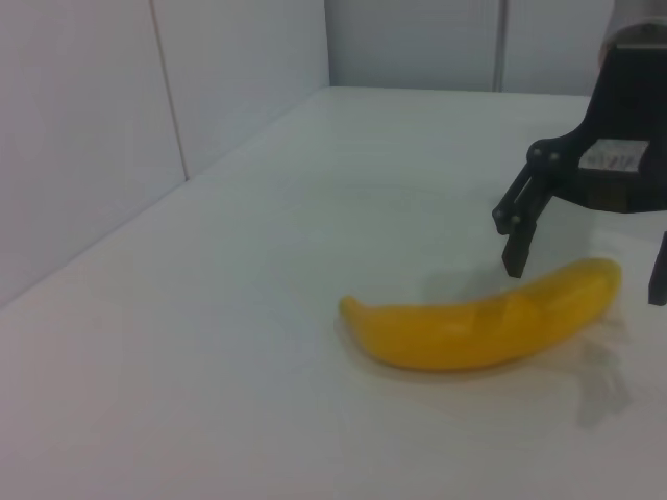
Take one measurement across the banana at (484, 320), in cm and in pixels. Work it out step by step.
Real span ≈ 15.9 cm
Endpoints: (358, 340), (612, 301)
Apparent span = √((612 − 358)² + (340 − 301)²) = 257 px
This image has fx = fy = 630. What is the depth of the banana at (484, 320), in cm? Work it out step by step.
Distance = focal length × real span / apparent span = 630 × 15.9 / 257 = 39.0 cm
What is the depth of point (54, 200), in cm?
47.9
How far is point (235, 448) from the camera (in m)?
0.332
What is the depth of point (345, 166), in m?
0.652
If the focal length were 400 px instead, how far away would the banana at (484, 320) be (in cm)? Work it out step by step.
Distance = focal length × real span / apparent span = 400 × 15.9 / 257 = 24.7 cm
